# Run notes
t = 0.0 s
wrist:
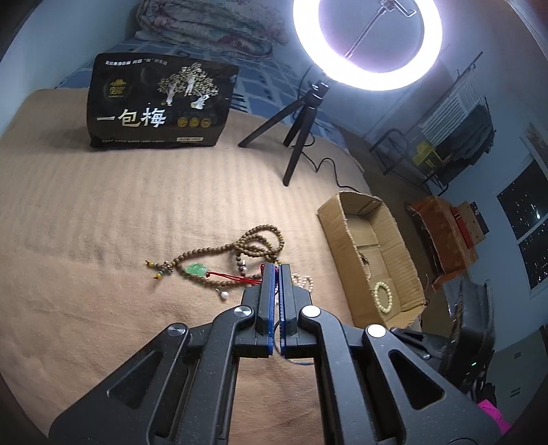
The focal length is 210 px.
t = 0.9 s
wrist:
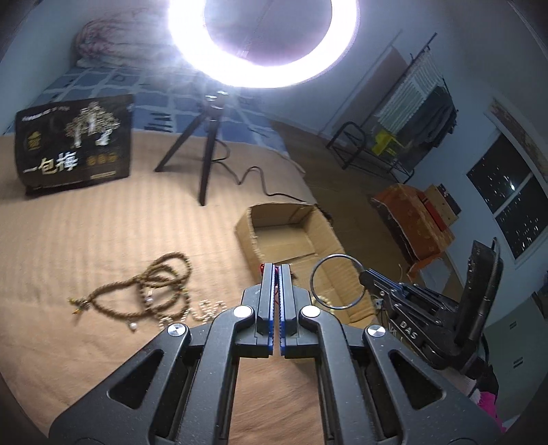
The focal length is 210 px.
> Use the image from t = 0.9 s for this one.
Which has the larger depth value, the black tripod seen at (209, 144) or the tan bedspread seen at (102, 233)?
black tripod
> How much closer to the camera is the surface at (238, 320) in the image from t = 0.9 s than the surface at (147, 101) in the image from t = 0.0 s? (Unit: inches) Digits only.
6.5
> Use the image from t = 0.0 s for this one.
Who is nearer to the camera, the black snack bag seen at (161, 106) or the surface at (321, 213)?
black snack bag seen at (161, 106)
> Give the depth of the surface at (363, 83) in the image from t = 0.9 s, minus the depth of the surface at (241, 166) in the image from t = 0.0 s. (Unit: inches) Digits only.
51.5
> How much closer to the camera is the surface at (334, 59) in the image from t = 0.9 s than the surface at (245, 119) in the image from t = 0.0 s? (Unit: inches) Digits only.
8.4
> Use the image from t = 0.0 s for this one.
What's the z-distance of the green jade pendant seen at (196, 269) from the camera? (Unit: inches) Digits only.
9.2
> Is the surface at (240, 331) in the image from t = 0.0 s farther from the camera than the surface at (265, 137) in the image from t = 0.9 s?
No.
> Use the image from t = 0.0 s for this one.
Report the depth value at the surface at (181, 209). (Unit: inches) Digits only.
10.5
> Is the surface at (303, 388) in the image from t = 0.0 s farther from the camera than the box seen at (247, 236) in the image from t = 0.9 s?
No.
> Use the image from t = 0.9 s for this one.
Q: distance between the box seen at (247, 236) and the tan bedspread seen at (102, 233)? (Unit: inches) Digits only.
9.1
